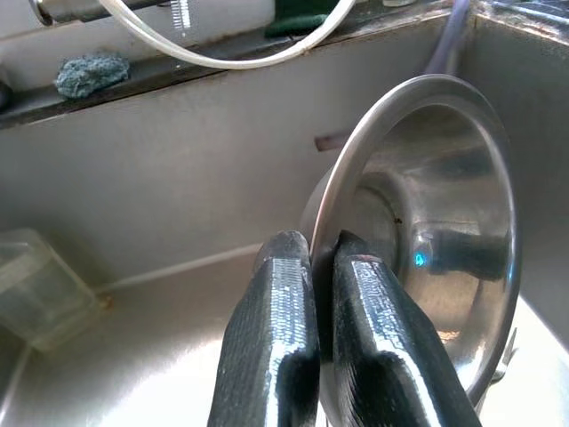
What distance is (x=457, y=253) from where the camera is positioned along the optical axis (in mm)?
140

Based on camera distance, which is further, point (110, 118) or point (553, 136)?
point (110, 118)

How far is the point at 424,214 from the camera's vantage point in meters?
0.142

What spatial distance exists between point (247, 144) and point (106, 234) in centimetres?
19.4

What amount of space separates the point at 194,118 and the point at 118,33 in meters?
0.098

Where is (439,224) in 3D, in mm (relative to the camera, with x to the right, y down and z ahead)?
(61, 5, 142)

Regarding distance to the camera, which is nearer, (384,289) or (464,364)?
(384,289)

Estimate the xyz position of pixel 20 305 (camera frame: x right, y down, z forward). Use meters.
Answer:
(-0.282, 0.099, 0.371)

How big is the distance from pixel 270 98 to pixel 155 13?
0.118 m

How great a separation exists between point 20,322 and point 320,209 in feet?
1.473

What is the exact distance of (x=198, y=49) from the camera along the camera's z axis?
333mm

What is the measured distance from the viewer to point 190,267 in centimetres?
44.8

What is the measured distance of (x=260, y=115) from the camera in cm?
34.4

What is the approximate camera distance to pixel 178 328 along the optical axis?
1.287 feet

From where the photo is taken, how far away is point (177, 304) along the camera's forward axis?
41.5cm

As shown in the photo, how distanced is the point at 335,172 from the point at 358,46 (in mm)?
287

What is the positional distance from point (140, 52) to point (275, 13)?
0.438 ft

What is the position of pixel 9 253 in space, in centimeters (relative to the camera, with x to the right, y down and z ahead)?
(-26.7, 4.0, 33.8)

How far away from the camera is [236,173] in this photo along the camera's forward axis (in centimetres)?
37.9

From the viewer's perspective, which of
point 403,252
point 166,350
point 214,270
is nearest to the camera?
point 403,252

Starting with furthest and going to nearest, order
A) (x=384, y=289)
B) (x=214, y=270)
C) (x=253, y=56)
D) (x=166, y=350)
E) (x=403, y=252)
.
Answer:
(x=214, y=270) > (x=166, y=350) > (x=253, y=56) > (x=403, y=252) > (x=384, y=289)

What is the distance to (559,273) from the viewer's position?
0.279m
